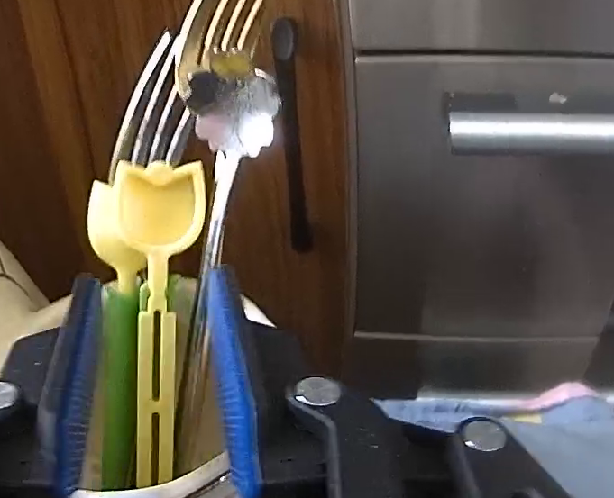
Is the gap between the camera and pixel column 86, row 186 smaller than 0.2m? No.
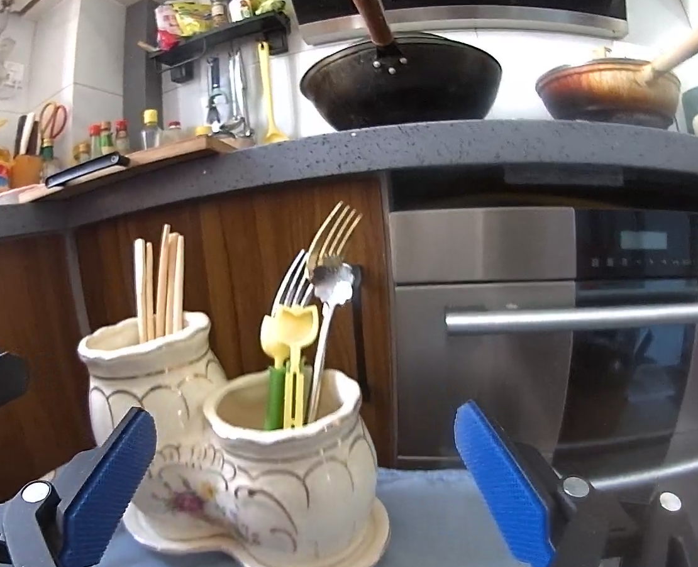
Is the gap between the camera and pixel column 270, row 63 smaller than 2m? Yes.
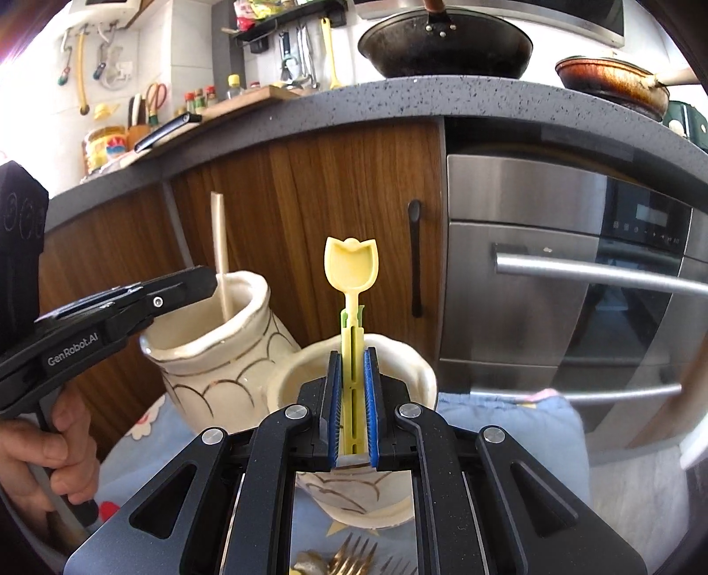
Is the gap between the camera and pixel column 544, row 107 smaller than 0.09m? No.
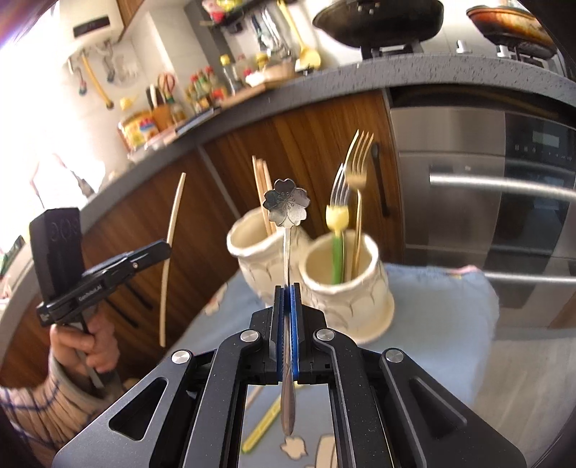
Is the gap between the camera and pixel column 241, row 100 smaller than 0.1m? No.
